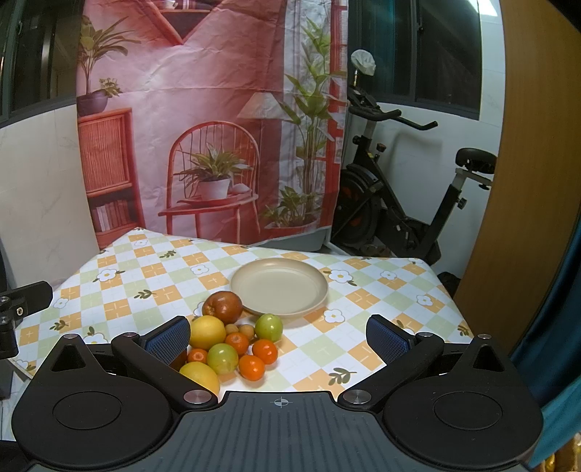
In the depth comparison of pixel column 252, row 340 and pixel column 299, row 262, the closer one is pixel column 252, row 340.
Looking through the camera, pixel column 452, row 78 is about one hundred five centimetres away.
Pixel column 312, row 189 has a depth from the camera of one hundred thirty-nine centimetres.
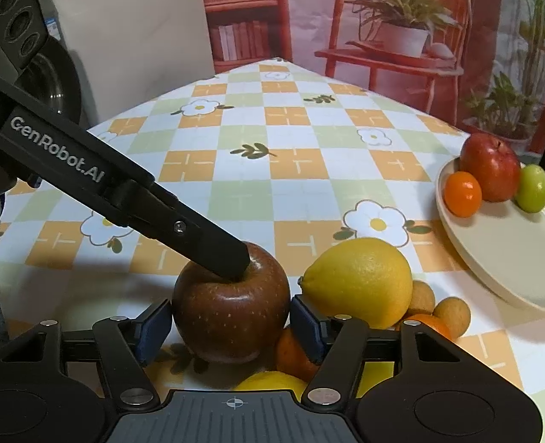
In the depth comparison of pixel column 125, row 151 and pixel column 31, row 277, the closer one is pixel column 31, row 277.
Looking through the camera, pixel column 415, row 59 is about seventy-five centimetres away.
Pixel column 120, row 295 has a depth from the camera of twenty centimetres.
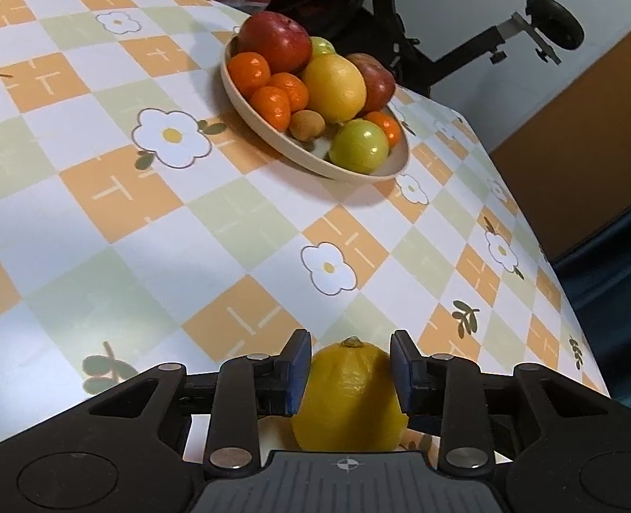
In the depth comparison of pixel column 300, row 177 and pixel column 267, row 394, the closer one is pixel column 267, row 394.
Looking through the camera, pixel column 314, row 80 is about thirty-one centimetres away.
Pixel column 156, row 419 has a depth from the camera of seven centimetres.
